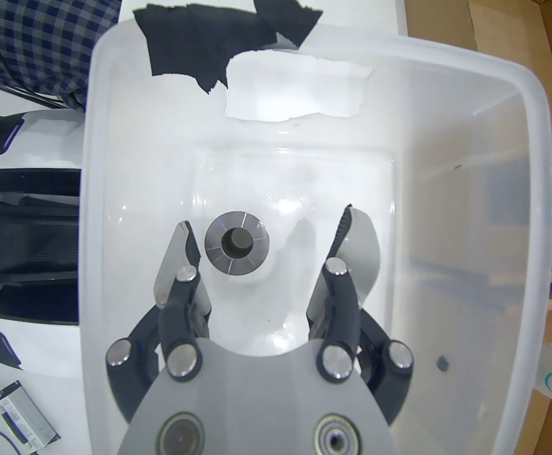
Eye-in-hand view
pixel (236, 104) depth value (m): 0.12
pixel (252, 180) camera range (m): 0.17
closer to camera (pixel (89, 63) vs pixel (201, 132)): pixel (201, 132)
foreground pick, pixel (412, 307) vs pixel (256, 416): pixel (256, 416)
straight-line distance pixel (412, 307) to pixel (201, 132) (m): 0.22
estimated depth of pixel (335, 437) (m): 0.04
